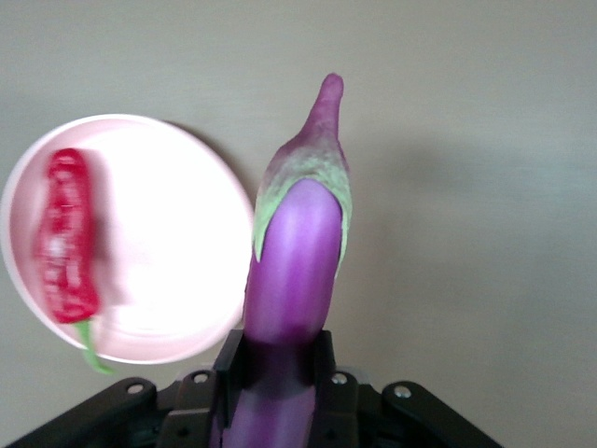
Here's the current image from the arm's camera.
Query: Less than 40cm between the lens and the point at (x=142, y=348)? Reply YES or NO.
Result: YES
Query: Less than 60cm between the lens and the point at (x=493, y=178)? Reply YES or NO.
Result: YES
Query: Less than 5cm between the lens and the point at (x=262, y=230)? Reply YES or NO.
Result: NO
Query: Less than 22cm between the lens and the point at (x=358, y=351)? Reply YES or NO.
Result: NO
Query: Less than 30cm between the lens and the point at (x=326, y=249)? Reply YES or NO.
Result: YES
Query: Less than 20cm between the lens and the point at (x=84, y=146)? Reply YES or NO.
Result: NO
